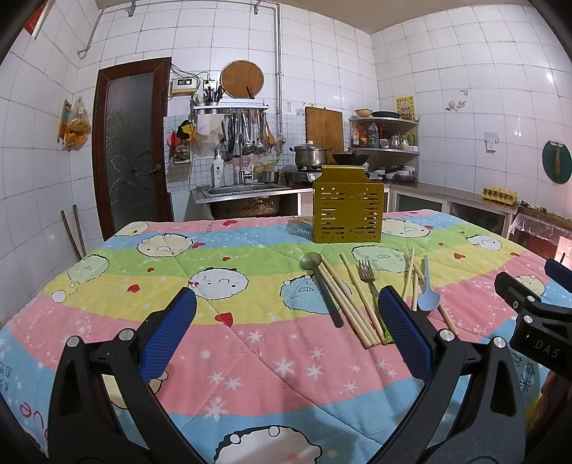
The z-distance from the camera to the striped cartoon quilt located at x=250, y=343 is 204 mm.
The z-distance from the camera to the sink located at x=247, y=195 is 1208 mm.
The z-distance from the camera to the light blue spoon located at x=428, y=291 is 254 mm.
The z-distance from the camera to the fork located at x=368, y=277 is 323 mm.
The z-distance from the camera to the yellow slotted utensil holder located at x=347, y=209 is 457 mm.
